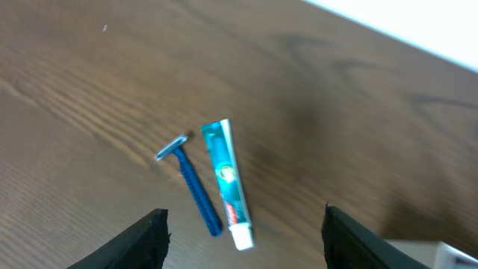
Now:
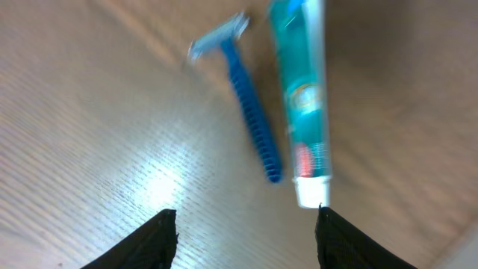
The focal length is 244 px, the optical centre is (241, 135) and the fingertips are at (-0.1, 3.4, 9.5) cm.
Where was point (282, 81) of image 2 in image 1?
[213, 167]
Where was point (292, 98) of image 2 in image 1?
[218, 174]
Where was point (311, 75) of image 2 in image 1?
[229, 161]
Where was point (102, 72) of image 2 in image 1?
[98, 176]
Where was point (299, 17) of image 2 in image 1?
[219, 132]
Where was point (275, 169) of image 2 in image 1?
[215, 226]
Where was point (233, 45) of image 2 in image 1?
[180, 150]
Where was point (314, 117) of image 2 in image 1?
[233, 185]
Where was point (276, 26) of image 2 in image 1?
[206, 138]
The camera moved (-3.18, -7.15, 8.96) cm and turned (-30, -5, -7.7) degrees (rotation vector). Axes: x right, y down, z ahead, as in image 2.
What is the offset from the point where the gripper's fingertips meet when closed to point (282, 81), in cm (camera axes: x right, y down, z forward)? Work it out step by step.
Same point in image 1: (213, 167)
Lens distortion: small
With the camera's turn undone = (213, 167) rotated by (30, 5, 7.7) degrees = (238, 31)
Parallax in y = 31 - 81 = -50 px
Pixels from centre = 31 - 135 = -104 px
Depth = (focal length * move down - pixels from centre * move ahead) / parallax = (244 * (-7.15) - (-104) * 8.96) / (-50) = (-1744.6 - (-931.84)) / (-50) = -812.76 / (-50) = 16.3 cm
Right of the camera = (x - centre x) * depth / focal length = (282 - 241) * 16.3 / 244 = 2.7 cm
Down from the camera = (y - centre y) * depth / focal length = (81 - 135) * 16.3 / 244 = -3.6 cm
Offset = (right, down, depth) - fingertips = (2.7, -3.6, 16.3) - (-0.1, 3.4, 9.5) = (2.8, -7.0, 6.8) cm
Between the fingers? no
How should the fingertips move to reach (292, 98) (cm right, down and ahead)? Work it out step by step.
Same point in image 1: (218, 174)
Lens distortion: small
With the camera's turn undone = (218, 174) rotated by (30, 5, 7.7) degrees = (243, 40)
Parallax in y = 40 - 98 = -58 px
Pixels from centre = 40 - 135 = -95 px
Depth = (focal length * move down - pixels from centre * move ahead) / parallax = (244 * (-7.15) - (-95) * 8.96) / (-58) = (-1744.6 - (-851.2)) / (-58) = -893.4 / (-58) = 15.4 cm
Right of the camera = (x - centre x) * depth / focal length = (292 - 241) * 15.4 / 244 = 3.2 cm
Down from the camera = (y - centre y) * depth / focal length = (98 - 135) * 15.4 / 244 = -2.3 cm
Offset = (right, down, depth) - fingertips = (3.2, -2.3, 15.4) - (-0.1, 3.4, 9.5) = (3.3, -5.7, 5.9) cm
Between the fingers? no
